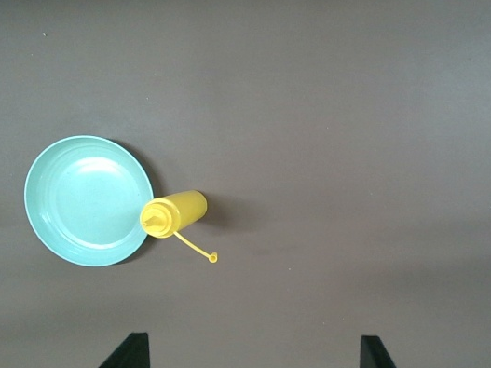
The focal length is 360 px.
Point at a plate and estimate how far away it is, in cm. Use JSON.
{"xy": [88, 187], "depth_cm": 55.3}
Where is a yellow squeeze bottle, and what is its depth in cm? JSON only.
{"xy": [169, 214], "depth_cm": 40.9}
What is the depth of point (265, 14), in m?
0.513
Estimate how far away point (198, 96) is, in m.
0.533
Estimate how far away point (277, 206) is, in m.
0.552
